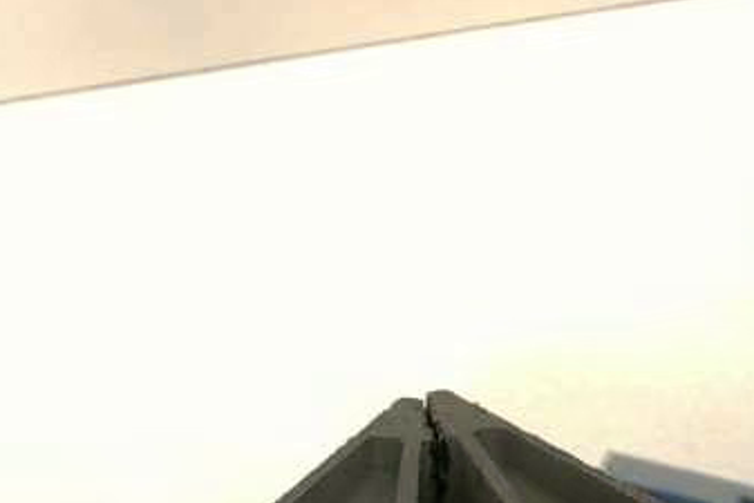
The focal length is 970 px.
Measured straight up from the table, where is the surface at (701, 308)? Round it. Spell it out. Zero centimetres.
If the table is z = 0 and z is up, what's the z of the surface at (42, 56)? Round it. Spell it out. Three centimetres.
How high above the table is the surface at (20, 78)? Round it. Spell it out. Two centimetres.
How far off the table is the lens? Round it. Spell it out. Forty-one centimetres.
